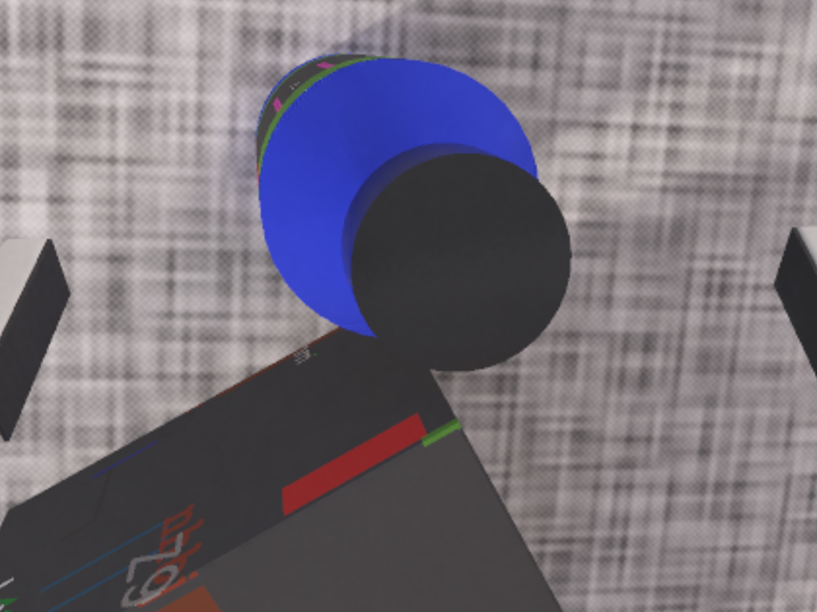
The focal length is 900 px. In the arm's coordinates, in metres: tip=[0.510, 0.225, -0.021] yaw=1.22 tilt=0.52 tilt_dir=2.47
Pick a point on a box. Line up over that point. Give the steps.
Box: pixel (273, 544)
Spot straight below the gripper: (414, 257)
Gap right in the image ≈ -0.021 m
Gap up in the image ≈ -0.075 m
Image right, in the arm's axes = (cos(yaw), sin(yaw)) = (cos(1.22), sin(1.22)) = (0.344, 0.939)
Image up, in the arm's axes = (-sin(yaw), cos(yaw)) = (-0.939, 0.344)
Move = gap right × image right + gap up × image up = -0.021 × (0.344, 0.939) + (-0.075) × (-0.939, 0.344) = (0.063, -0.046) m
Target = tip + move = (0.510, 0.225) + (0.063, -0.046) = (0.573, 0.179) m
Length of the move = √(0.063² + (-0.046)²) = 0.078 m
Lined up before moving (within 0.02 m)? 0.078 ≥ 0.02, so no
